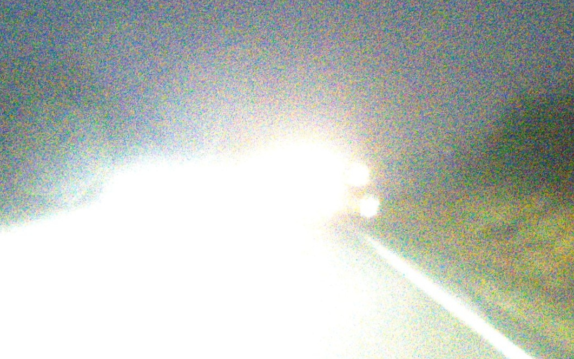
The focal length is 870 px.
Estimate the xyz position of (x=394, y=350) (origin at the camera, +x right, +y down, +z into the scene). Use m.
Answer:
(1.02, 1.54, 8.24)

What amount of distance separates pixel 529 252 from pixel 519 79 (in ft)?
31.2

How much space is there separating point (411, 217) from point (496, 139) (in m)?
8.26

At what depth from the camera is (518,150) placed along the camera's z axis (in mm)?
32016

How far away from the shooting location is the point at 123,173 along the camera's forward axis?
172 feet

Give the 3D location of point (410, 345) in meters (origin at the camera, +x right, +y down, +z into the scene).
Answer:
(1.23, 1.56, 8.56)

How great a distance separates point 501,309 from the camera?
10.6 m

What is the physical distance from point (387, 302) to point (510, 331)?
7.56 feet

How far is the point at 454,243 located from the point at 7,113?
19.6 meters

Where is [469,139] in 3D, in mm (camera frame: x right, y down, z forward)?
(7927, -1619, 37515)

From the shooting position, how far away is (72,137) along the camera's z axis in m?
40.1

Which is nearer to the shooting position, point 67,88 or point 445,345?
point 445,345

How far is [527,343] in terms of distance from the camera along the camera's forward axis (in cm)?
846

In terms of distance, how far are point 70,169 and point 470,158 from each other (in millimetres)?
18132

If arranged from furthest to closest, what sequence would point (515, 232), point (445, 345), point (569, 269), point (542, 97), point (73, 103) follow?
point (73, 103) > point (542, 97) > point (515, 232) > point (569, 269) > point (445, 345)

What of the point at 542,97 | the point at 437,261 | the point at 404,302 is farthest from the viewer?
the point at 542,97

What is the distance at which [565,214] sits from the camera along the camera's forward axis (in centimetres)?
2288

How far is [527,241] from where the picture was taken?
22.3m

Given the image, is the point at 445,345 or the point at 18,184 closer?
the point at 445,345

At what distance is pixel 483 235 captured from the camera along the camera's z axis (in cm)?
2714

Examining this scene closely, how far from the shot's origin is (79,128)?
4257 centimetres

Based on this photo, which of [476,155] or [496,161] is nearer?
[496,161]

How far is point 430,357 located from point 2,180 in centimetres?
2637
